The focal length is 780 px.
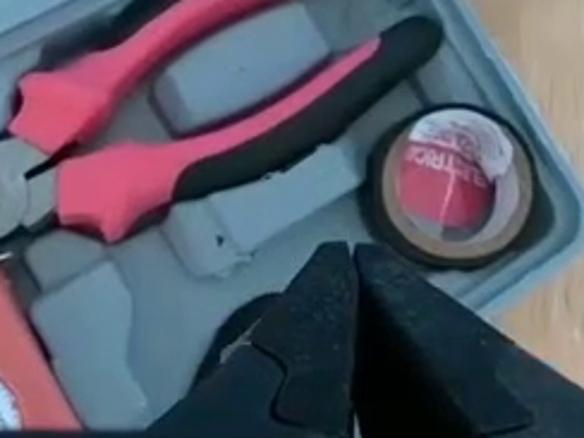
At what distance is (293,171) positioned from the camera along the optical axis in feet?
0.637

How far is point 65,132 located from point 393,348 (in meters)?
0.123

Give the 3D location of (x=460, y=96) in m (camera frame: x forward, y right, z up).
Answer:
(0.211, 0.046, 0.033)

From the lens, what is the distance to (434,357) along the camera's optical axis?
0.240 feet

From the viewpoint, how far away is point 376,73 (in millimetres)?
202

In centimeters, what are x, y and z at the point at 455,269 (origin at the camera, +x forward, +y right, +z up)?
(20.1, 4.1, -1.2)

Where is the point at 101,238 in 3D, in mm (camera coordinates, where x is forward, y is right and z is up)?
(185, -46, -4)

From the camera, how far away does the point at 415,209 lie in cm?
20.1

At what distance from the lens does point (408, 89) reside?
21.3 cm

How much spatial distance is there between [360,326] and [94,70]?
12.2 centimetres

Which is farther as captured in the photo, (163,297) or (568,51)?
(568,51)

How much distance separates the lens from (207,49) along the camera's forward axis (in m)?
0.200

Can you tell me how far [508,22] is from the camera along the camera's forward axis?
0.781ft

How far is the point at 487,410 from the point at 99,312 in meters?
0.132

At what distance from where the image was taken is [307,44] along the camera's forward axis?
0.675 ft

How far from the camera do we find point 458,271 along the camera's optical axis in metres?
0.202

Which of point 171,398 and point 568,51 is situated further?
point 568,51

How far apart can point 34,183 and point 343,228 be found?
0.258 feet

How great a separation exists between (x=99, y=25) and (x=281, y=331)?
136 millimetres

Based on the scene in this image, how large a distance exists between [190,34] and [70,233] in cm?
5.9
